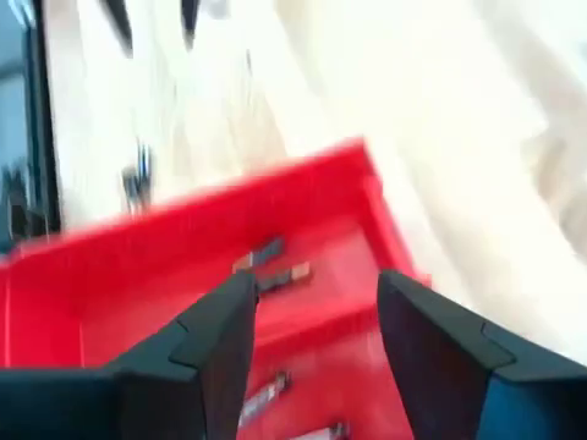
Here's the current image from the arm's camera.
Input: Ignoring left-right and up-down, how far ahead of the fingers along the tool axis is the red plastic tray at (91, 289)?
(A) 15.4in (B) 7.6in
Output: B
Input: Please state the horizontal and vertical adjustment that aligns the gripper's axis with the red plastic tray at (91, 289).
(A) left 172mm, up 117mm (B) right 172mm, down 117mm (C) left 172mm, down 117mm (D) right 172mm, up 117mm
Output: C
